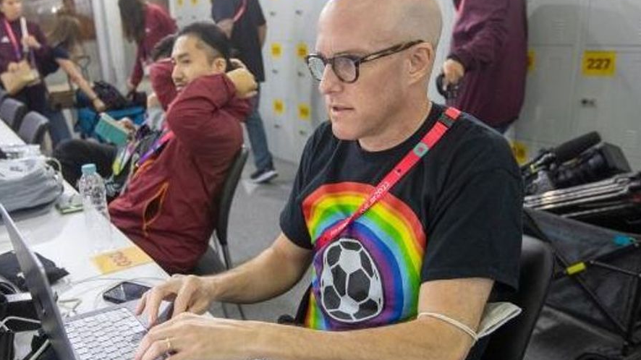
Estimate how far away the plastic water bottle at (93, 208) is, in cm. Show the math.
Edge pixels: (86, 164), (104, 252)
Real size: about 29.5 cm
Size in pixels = sqrt((104 - 86)^2 + (252 - 164)^2) = 90 px
Focal length: about 550 px
Distance = focal length * real size / size in pixels = 550 * 29.5 / 90 = 180.3 cm
